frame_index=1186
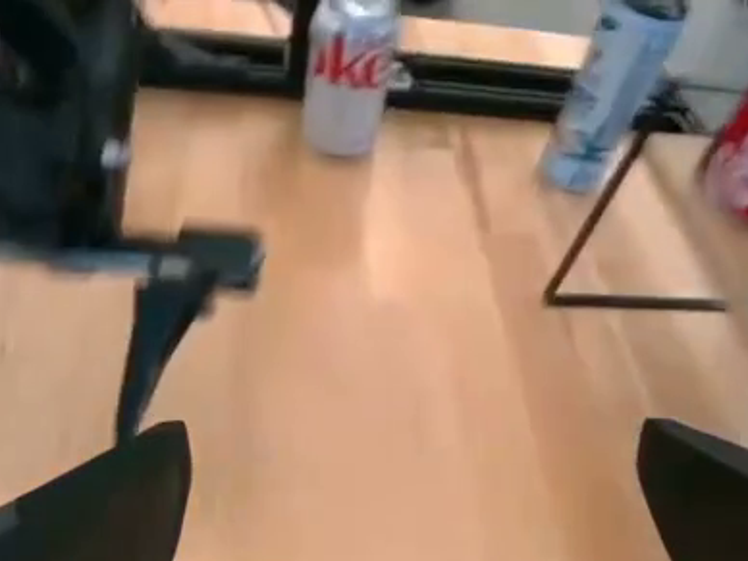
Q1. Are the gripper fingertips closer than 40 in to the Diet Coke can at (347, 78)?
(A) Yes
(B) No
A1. (A) Yes

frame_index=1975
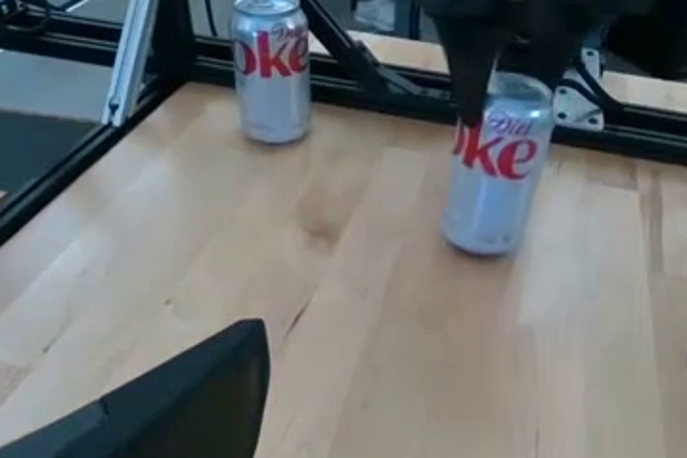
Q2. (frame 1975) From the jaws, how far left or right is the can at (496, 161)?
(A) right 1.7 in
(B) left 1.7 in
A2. (A) right 1.7 in

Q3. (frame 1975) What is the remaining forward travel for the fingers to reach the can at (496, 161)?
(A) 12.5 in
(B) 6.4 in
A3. (A) 12.5 in

